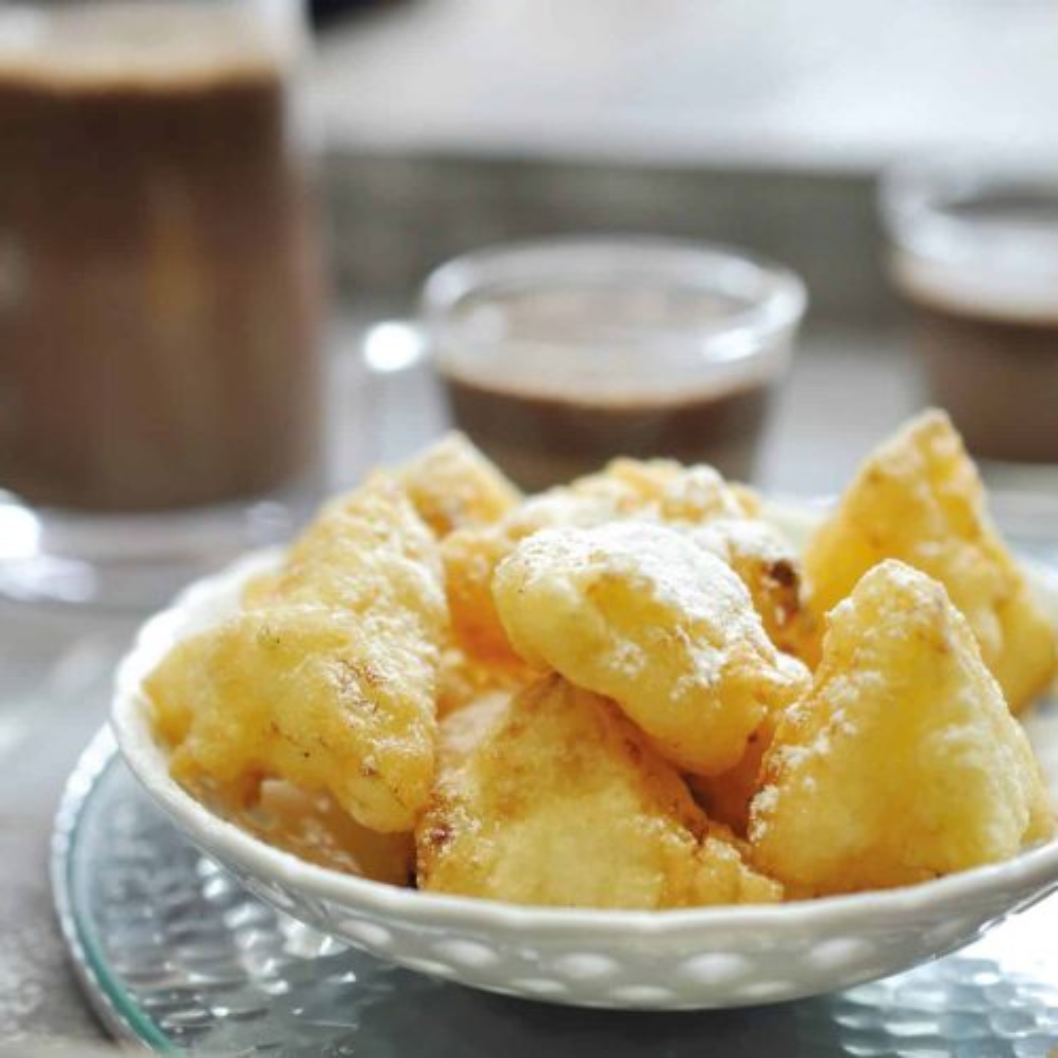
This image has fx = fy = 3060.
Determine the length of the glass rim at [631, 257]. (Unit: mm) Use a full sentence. Taking its longest dimension, the glass rim at [631, 257] measures about 82 mm.
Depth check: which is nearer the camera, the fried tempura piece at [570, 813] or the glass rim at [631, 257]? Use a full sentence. From the camera's viewpoint, the closer of the fried tempura piece at [570, 813] and the glass rim at [631, 257] is the fried tempura piece.
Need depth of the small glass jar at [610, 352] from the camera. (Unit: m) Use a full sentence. Measured from the camera, the small glass jar at [610, 352] is 0.613 m away.
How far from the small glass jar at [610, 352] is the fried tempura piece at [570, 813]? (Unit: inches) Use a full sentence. Taking depth into account, the fried tempura piece at [570, 813] and the small glass jar at [610, 352] are 7.6 in apart.
